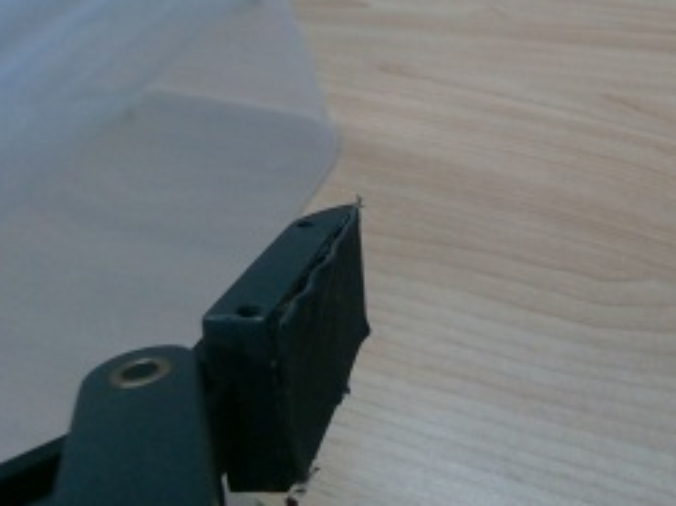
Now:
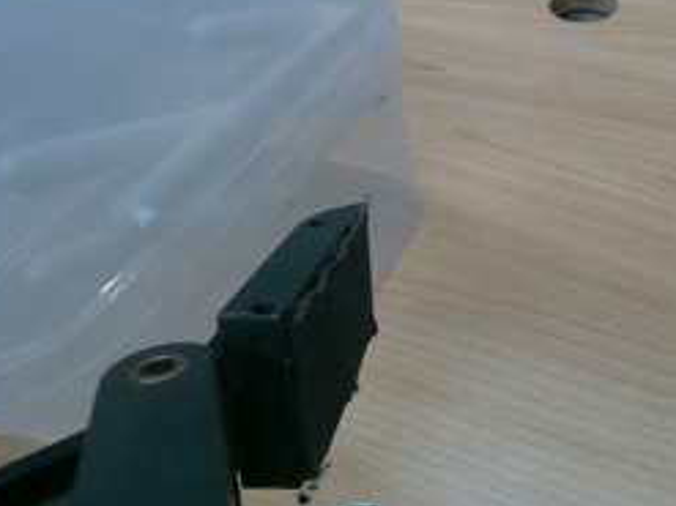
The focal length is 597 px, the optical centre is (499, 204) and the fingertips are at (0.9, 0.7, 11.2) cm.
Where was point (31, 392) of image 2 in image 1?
out of view
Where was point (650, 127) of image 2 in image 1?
[593, 47]
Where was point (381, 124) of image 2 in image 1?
[267, 41]
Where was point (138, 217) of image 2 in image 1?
out of view
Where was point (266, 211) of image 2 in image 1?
[79, 122]
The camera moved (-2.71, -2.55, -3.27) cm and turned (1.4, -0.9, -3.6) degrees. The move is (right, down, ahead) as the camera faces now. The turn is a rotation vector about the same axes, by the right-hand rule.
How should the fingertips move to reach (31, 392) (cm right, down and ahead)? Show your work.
In image 1: out of view, so can't triangulate
Depth by eye ≈ 13.5 cm
Right of the camera = (x − centre x) × depth ÷ focal length = (31 − 499) × 13.5 ÷ 597 = -10.6 cm
Down from the camera = (y − centre y) × depth ÷ focal length = (392 − 204) × 13.5 ÷ 597 = 4.3 cm
From the fingertips = (right, down, depth) − fingertips = (-10.6, 4.3, 13.5) − (0.9, 0.7, 11.2) = (-11.5, 3.6, 2.3) cm
Between the fingers? no
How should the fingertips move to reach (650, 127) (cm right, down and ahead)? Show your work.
In image 1: (593, 47)
Lens distortion: small
Without the rotation = (593, 47) rotated by (-1.4, 0.9, 3.6) degrees = (611, 69)
Disparity in y = 69 − 127 = -58 px
Pixels from centre = 69 − 204 = -135 px
Depth = (focal length × move down − pixels from centre × move ahead) ÷ disparity = (597 × (-2.55) − (-135) × (-3.27)) ÷ (-58) = (-1522.35 − 441.45) ÷ (-58) = -1963.8 ÷ (-58) = 33.9 cm
Right of the camera = (x − centre x) × depth ÷ focal length = (650 − 499) × 33.9 ÷ 597 = 8.6 cm
Down from the camera = (y − centre y) × depth ÷ focal length = (127 − 204) × 33.9 ÷ 597 = -4.4 cm
From the fingertips = (right, down, depth) − fingertips = (8.6, -4.4, 33.9) − (0.9, 0.7, 11.2) = (7.7, -5.1, 22.7) cm
Between the fingers? no
